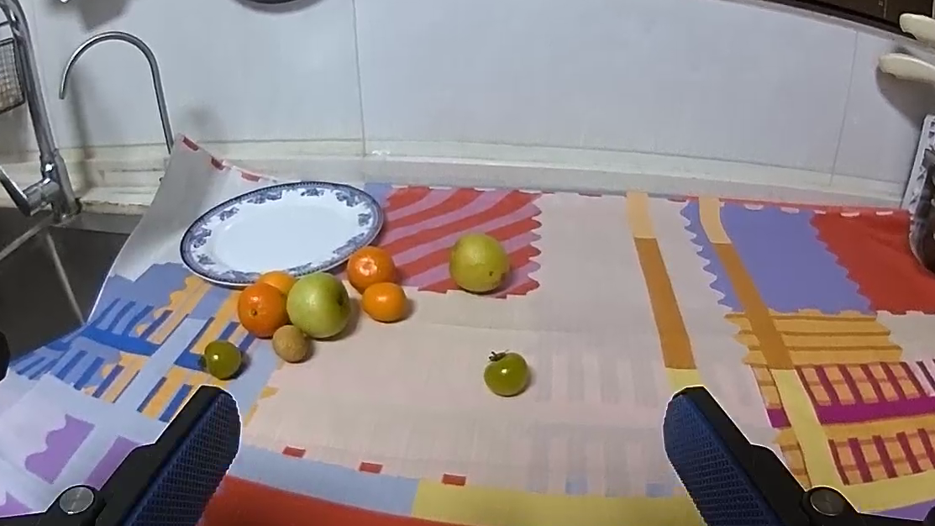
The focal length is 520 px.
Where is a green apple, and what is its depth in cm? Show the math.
Location: (316, 303)
Endpoints: (293, 285), (345, 324)
Apparent span = √((345 − 293)² + (324 − 285)²) = 65 px
True span ≈ 4.8 cm
Distance from the camera = focal length × true span ÷ apparent span = 520 × 4.8 ÷ 65 = 38.4 cm
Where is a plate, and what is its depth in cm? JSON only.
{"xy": [302, 228], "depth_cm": 54.1}
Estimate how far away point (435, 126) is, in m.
0.587
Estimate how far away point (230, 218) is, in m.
0.560
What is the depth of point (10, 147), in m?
0.733
